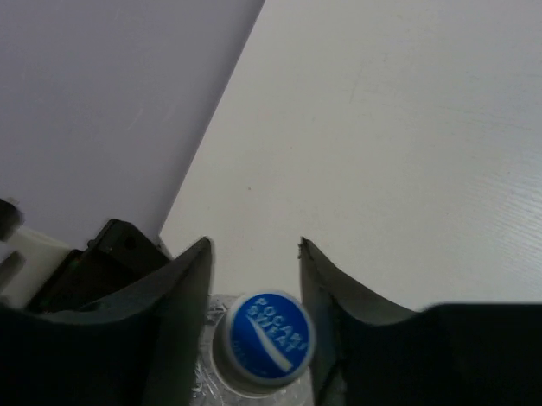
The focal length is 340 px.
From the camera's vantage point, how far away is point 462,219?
0.972 feet

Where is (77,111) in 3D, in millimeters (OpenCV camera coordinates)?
(-371, -176, 647)

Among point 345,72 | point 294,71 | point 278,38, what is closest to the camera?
point 345,72

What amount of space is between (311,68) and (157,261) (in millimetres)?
419

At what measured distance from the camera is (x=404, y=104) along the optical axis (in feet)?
1.24

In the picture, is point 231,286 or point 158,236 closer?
point 231,286

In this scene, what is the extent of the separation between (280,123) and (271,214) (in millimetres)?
153

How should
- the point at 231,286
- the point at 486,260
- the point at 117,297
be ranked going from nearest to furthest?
the point at 117,297 < the point at 486,260 < the point at 231,286

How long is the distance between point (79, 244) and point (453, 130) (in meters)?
0.74

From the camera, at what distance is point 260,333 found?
0.326ft

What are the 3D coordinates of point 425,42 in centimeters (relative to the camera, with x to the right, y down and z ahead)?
(17.5, -18.1, 38.1)

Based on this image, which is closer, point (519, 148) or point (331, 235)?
point (519, 148)

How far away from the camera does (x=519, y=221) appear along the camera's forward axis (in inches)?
10.40

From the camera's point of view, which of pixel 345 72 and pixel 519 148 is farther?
pixel 345 72

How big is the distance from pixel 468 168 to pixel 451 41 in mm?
149

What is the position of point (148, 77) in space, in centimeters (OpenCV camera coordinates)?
(-25.0, -25.6, 69.0)

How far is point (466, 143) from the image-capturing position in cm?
31.3

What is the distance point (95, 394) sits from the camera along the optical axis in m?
0.06

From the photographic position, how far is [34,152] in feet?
2.08

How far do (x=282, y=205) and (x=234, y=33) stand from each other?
0.47 meters

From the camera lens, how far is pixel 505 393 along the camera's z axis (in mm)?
29

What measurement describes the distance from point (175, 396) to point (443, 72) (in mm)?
382

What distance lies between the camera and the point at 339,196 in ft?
1.34
